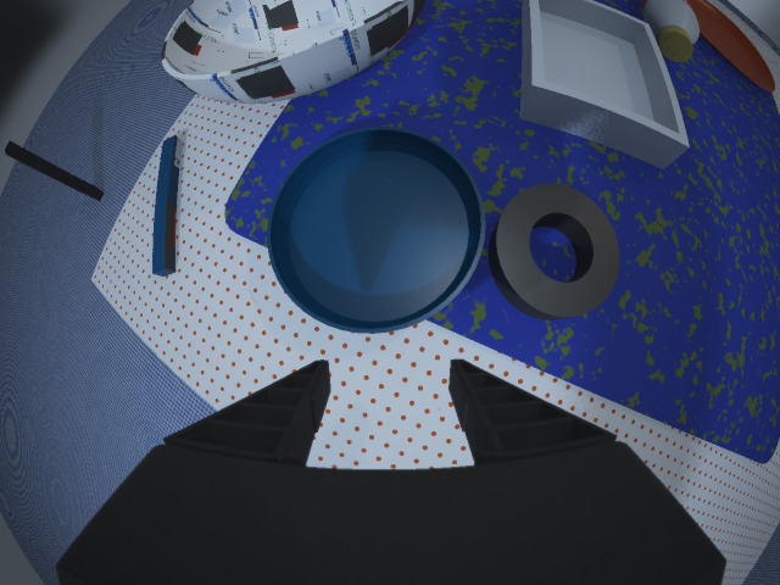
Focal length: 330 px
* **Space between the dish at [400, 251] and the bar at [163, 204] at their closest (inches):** 3.1 in
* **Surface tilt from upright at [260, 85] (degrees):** 10°
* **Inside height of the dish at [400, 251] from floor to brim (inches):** 0.5 in
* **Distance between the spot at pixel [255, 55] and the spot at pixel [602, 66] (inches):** 9.7 in
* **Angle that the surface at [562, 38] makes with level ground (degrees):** 0°
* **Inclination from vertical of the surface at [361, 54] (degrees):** 16°
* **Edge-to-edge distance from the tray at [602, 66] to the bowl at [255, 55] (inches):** 2.5 in
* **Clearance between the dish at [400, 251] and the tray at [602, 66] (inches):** 2.3 in
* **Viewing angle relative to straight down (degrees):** 11°
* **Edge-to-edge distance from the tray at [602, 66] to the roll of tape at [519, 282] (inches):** 2.0 in
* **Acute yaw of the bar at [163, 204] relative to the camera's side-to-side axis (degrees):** 79°
